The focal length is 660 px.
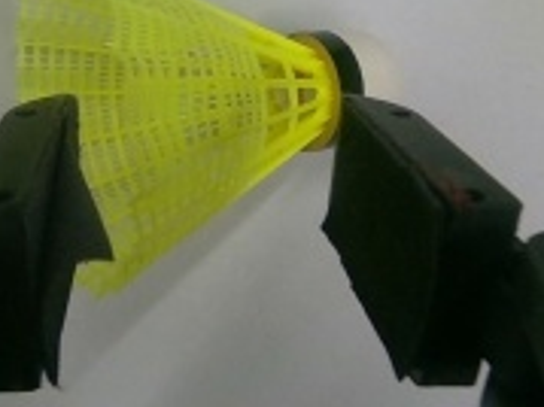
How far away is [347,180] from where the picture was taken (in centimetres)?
11.1

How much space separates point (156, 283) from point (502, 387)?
0.096 m

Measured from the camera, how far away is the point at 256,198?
0.166 m

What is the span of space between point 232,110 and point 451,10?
0.092 meters

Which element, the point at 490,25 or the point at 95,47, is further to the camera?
the point at 490,25

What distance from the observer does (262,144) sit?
11.6 cm

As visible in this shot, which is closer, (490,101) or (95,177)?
(95,177)

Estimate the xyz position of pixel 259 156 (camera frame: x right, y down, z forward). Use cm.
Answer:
(-0.3, -0.8, 11.7)

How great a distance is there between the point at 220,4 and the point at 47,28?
0.145 feet

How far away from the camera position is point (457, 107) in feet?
0.594

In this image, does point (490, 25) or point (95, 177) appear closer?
point (95, 177)

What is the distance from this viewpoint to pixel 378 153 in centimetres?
9.9

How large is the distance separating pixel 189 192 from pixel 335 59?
4.5cm

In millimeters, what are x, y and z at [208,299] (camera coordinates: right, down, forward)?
(-17, 24, 166)

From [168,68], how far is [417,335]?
0.053m

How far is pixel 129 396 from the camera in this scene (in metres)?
0.163

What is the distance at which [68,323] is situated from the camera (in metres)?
0.154

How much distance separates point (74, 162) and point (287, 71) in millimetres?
42

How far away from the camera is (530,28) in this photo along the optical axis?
0.185 meters

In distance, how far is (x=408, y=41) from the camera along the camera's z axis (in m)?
0.173

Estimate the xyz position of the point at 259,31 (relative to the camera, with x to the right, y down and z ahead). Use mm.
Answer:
(-3, -30, 117)
